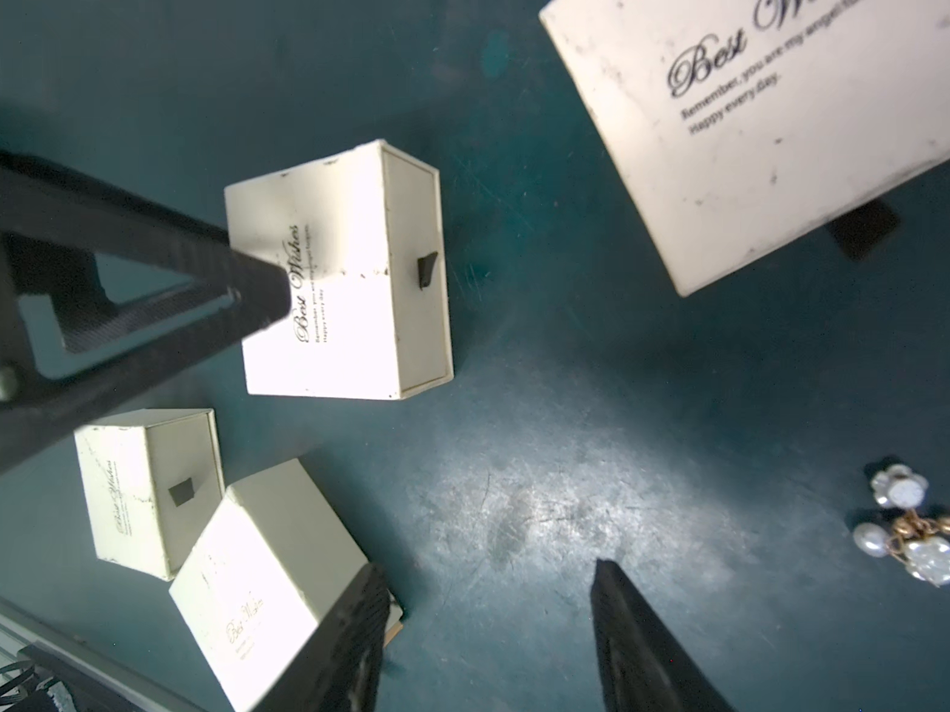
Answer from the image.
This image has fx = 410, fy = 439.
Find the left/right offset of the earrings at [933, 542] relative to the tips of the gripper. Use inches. Right by 4.8 inches
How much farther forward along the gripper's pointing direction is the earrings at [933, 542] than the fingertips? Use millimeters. Around 16 millimeters
